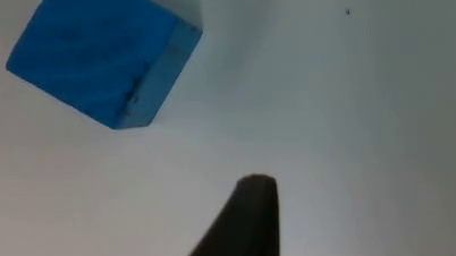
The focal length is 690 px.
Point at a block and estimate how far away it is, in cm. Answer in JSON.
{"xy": [100, 47], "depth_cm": 26.1}
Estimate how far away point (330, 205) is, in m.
0.300
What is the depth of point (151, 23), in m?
0.262
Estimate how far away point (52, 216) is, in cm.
30.3
